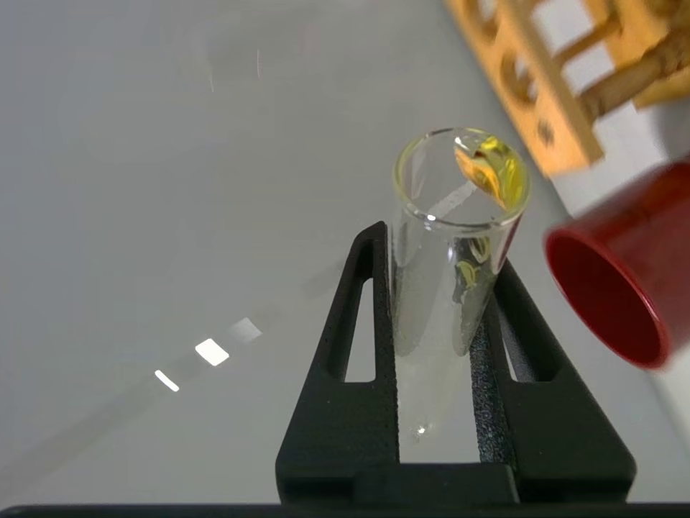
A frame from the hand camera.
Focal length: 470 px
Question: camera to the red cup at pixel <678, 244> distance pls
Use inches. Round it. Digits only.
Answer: 7

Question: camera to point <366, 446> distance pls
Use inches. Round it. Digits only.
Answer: 3

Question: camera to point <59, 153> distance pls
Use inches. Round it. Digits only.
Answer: 15

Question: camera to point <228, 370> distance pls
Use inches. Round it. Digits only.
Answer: 16

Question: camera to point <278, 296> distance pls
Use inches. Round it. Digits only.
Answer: 16

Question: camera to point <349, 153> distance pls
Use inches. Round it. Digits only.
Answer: 15

